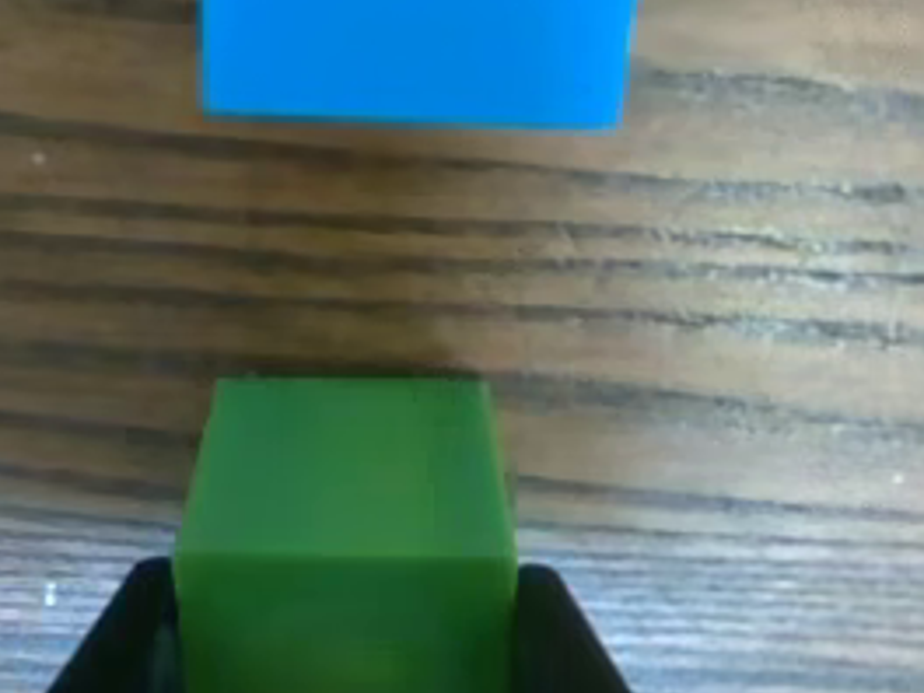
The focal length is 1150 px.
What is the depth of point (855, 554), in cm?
11.6
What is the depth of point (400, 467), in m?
0.096
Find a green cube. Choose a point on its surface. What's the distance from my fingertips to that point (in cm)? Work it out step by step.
Where the fingertips would meet: pixel (348, 627), depth: about 9.9 cm
Green cube: pixel (344, 537), depth: about 8.8 cm
Ahead = object depth - fingertip depth = 8.8 - 9.9 = -1.1 cm
Right of the fingertips: about 0.0 cm
Down from the fingertips: about -1.0 cm
Straight-line distance = sqrt(ahead^2 + right^2 + down^2) = sqrt((-1.1)^2 + 0.0^2 + (-1.0)^2) = 1.5 cm
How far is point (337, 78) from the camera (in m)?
0.070
